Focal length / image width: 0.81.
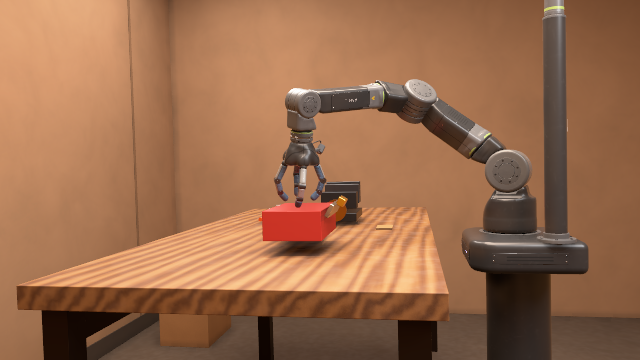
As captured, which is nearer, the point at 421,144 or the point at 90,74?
the point at 90,74

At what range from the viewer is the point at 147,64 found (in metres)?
3.454

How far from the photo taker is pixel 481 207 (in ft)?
11.302

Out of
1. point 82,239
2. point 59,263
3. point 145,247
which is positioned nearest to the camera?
point 145,247

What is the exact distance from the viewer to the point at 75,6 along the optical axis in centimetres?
272.2

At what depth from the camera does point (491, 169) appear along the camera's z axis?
55.67 inches

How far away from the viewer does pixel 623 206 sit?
3.293m

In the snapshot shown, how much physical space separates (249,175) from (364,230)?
6.912 feet

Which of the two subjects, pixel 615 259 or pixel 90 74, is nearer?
pixel 90 74

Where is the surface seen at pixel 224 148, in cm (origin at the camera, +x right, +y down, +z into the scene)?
(-68.5, -22.6, 373.9)

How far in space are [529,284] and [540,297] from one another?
0.048m

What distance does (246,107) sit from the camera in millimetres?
3698

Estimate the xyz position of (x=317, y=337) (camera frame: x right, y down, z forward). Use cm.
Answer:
(-1.5, 93.9, 310.7)

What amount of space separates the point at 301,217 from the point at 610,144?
2.771m

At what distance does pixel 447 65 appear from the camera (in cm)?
344.4

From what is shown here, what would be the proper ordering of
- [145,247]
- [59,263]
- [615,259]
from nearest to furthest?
[145,247] < [59,263] < [615,259]

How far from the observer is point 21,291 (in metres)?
1.050

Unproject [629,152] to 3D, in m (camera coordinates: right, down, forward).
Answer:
(1.944, -0.173, 3.274)

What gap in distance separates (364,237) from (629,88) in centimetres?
258.0

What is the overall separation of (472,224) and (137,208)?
7.127 feet

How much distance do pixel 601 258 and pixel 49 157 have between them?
10.705 ft

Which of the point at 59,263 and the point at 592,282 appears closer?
the point at 59,263

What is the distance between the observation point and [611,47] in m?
3.266
